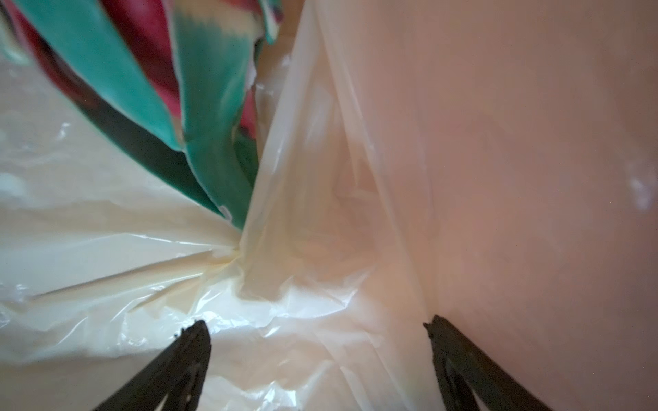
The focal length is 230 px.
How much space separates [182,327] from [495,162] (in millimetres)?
229

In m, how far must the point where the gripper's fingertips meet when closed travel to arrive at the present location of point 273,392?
0.098

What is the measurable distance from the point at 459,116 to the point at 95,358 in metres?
0.260

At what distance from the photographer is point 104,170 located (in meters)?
0.107

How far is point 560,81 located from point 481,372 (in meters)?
0.199

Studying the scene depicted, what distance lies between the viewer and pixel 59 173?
10.4cm

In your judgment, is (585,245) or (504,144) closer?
(504,144)

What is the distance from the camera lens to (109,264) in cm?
11.8

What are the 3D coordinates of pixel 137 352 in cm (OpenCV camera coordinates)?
(-10.7, 8.4, 13.4)

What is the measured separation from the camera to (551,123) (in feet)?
0.550

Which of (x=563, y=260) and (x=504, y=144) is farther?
(x=563, y=260)

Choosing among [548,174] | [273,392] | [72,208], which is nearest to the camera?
[72,208]

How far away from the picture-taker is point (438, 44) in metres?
0.140

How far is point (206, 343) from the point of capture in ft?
0.302

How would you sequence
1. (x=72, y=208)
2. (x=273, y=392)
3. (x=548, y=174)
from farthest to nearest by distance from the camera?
(x=548, y=174) > (x=273, y=392) > (x=72, y=208)

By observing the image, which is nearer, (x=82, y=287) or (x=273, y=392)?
(x=82, y=287)

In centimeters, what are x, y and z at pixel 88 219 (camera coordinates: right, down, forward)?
(-11.3, 0.9, 11.2)

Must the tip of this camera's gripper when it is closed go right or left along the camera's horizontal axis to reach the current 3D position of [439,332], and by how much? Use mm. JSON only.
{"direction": "right", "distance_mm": 46}

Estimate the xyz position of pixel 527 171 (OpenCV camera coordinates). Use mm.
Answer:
(154, -19, 171)

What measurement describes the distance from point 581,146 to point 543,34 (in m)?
0.087

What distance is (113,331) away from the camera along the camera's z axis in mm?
127

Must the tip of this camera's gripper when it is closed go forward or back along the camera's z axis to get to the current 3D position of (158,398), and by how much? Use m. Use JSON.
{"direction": "back", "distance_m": 0.030}

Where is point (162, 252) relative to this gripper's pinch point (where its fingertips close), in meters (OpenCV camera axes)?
(-0.085, -0.023, 0.030)

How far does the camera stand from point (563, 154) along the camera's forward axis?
0.575ft

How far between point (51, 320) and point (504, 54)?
298mm

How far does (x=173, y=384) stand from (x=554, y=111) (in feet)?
0.855

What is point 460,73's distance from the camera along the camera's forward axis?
5.76 inches
